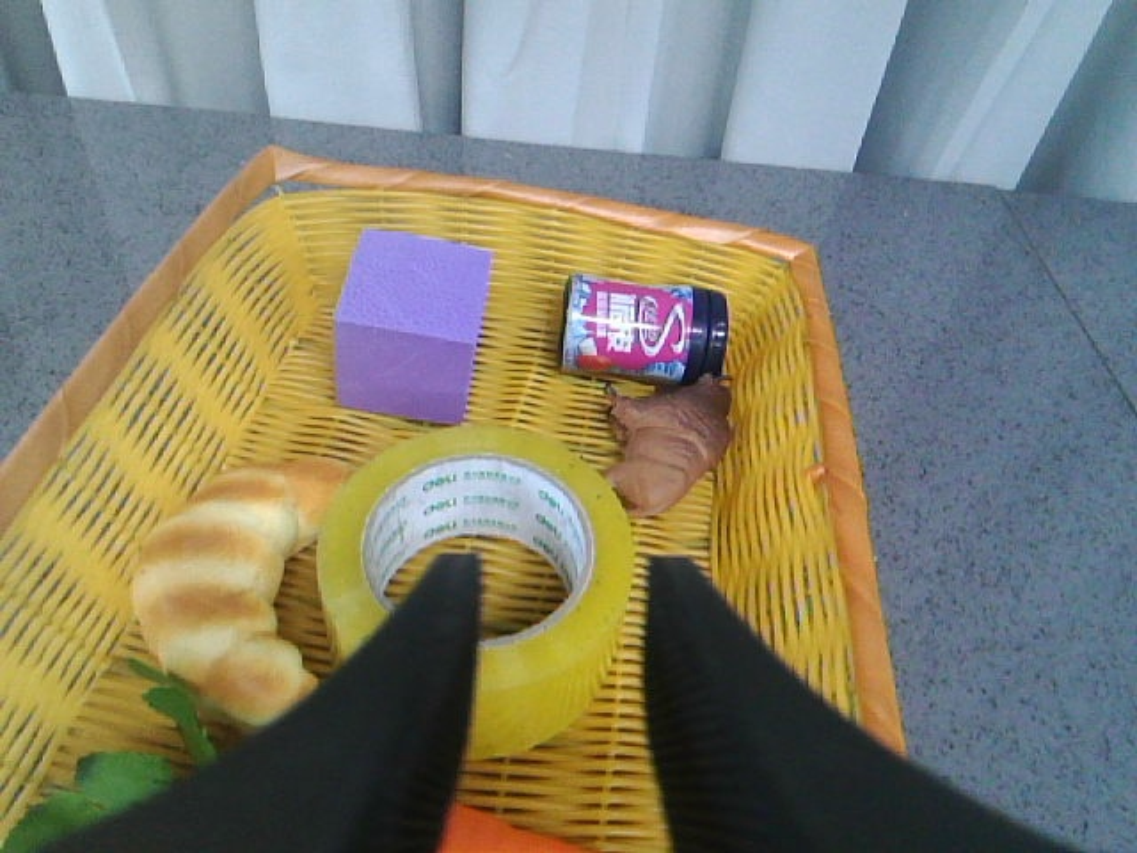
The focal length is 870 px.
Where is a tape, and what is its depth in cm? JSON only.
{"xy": [459, 480], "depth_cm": 34.3}
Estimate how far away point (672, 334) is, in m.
0.41
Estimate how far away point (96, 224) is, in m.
0.49
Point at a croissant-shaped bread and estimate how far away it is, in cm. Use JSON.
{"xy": [210, 560], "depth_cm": 30.0}
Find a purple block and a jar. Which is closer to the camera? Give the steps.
Purple block: at (413, 301), depth ≈ 37.7 cm
Jar: at (649, 333), depth ≈ 41.5 cm
Depths: 37.7 < 41.5
Closer to the camera: purple block
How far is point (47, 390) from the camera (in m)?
0.41
